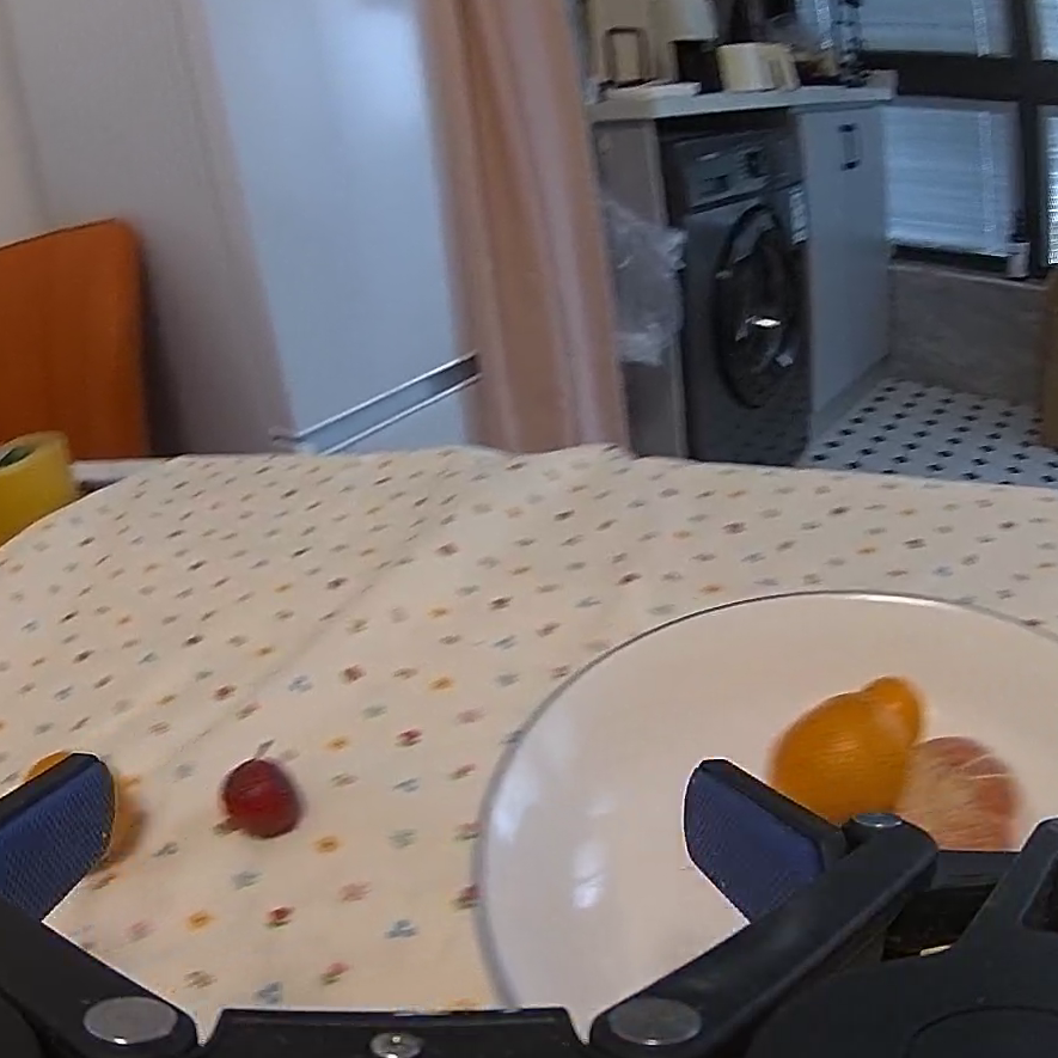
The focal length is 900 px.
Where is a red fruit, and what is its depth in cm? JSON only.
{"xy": [260, 799], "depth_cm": 27.6}
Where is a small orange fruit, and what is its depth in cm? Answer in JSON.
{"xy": [837, 762], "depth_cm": 21.3}
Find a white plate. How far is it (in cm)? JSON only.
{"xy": [598, 901], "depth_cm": 21.9}
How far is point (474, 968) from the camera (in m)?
0.221
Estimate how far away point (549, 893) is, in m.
0.212
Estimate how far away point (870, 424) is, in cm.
214.0
